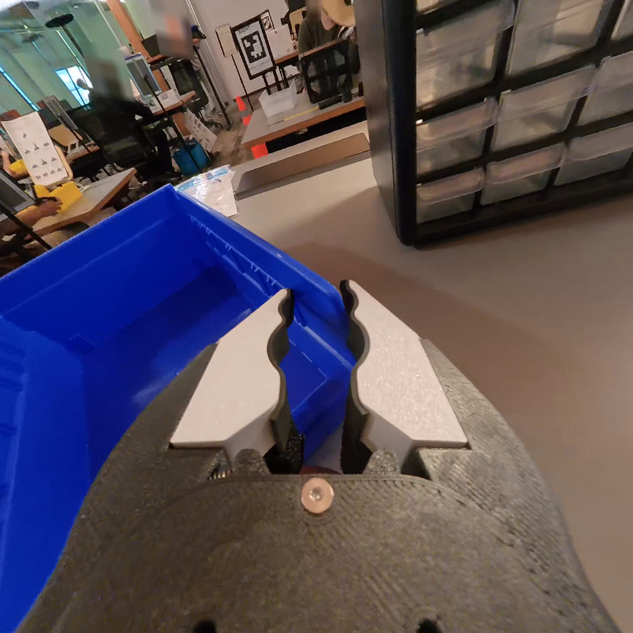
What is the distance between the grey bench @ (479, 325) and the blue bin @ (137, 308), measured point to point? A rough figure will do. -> ~14 in.
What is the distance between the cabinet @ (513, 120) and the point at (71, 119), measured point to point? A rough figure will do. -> ~169 in.
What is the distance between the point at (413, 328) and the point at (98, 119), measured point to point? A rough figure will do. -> ~168 in.
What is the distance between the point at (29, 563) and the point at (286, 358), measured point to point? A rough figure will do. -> ~7 in.
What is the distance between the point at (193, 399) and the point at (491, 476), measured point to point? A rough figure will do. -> ~3 in.
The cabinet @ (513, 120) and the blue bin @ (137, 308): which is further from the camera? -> The blue bin.
